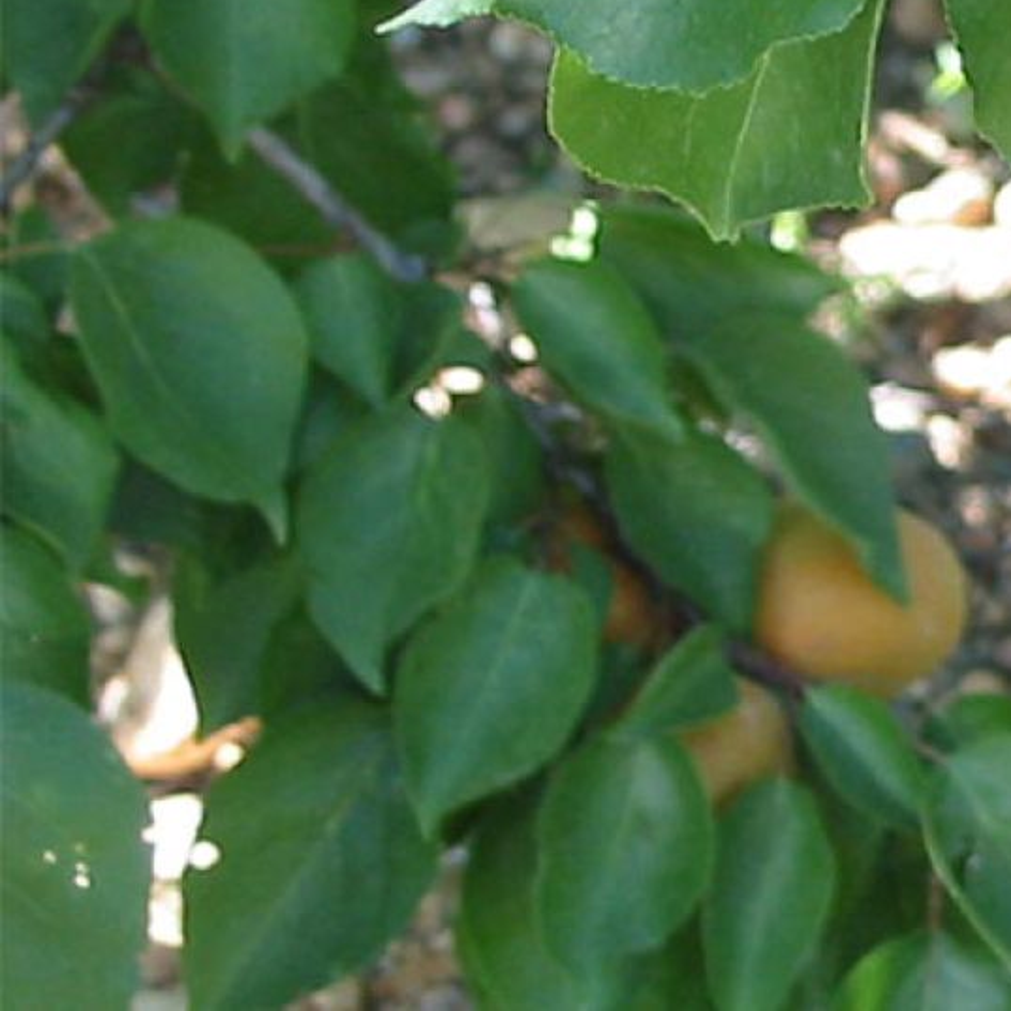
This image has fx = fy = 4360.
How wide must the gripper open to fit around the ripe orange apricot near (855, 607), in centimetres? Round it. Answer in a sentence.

A gripper closing on the ripe orange apricot near (855, 607) needs an opening of about 4 cm.

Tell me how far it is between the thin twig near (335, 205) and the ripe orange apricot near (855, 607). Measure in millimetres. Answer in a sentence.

The estimated distance from the ripe orange apricot near (855, 607) to the thin twig near (335, 205) is 145 mm.

